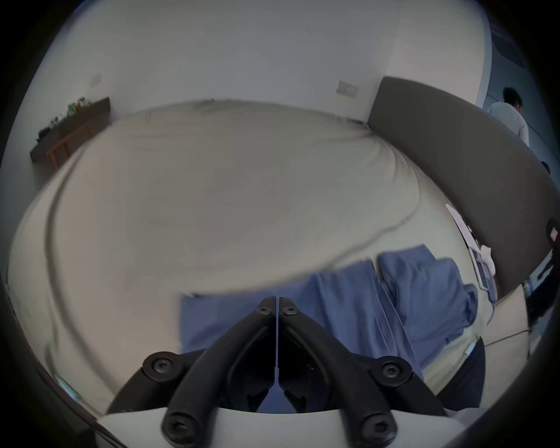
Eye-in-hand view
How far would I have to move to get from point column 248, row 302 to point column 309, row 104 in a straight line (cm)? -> 133.7 cm.
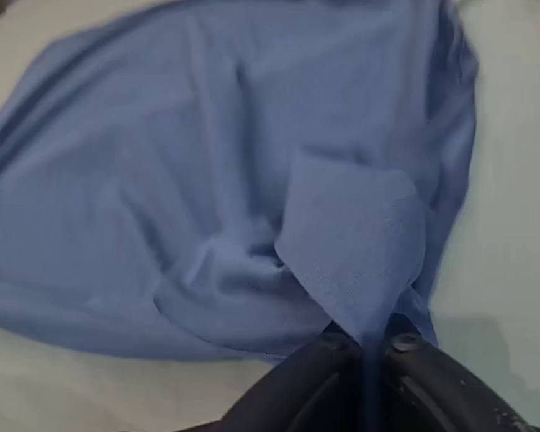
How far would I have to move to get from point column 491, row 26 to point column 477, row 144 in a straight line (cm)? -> 18.2 cm.
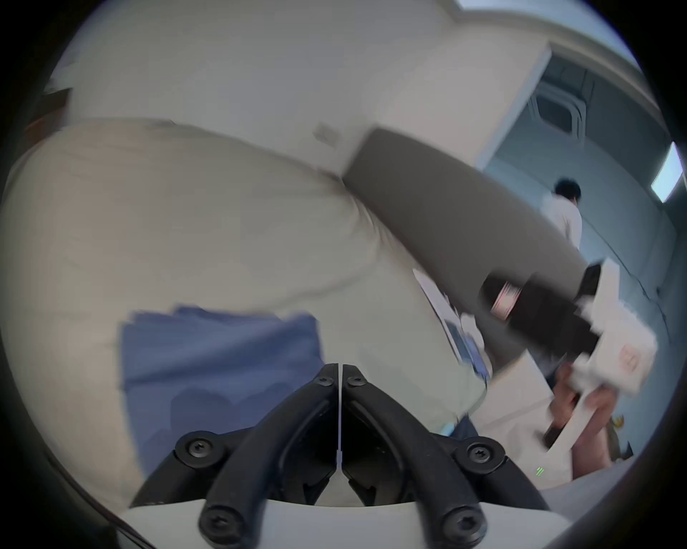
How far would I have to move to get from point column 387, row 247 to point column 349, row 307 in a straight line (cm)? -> 47.6 cm.
